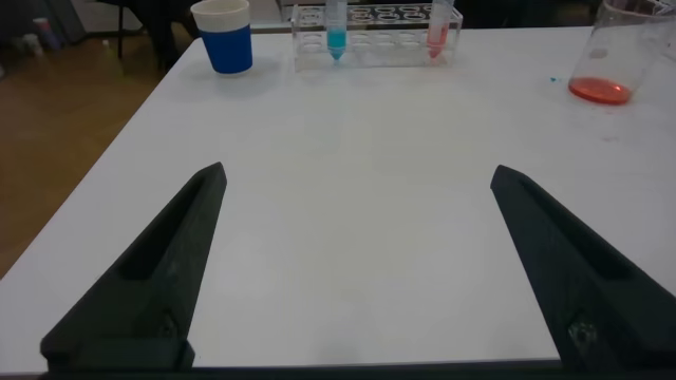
- Which is the closer of the two, pixel (x=491, y=348) or pixel (x=417, y=269)?
= pixel (x=491, y=348)
- Measure how much further back pixel (x=406, y=34) is relative to pixel (x=449, y=230). (Unit: cm) Number only.
= 22.0
- Need the farther of pixel (x=643, y=196) and pixel (x=604, y=130) from the camera.
= pixel (x=604, y=130)
- I'd like to know the distance between pixel (x=406, y=34) and pixel (x=357, y=172). (Unit: cm) Number only.
= 28.3
- How far is it from pixel (x=417, y=269) over to pixel (x=491, y=348) (cm)? Number only.
= 7.0
